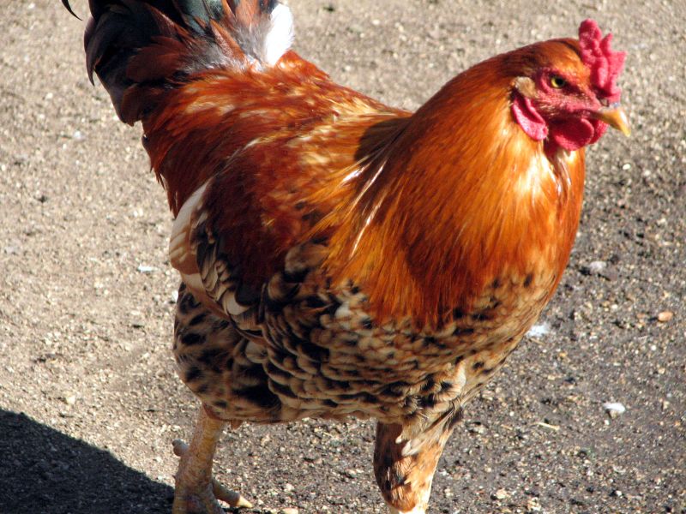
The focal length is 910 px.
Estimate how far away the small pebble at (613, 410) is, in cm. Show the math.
Edge pixels: (603, 408), (626, 408)
Real size ≈ 10.7 cm
Apparent size = 626 − 603 = 23 px
Distance = focal length × real size / apparent size = 910 × 10.7 / 23 = 423.3 cm
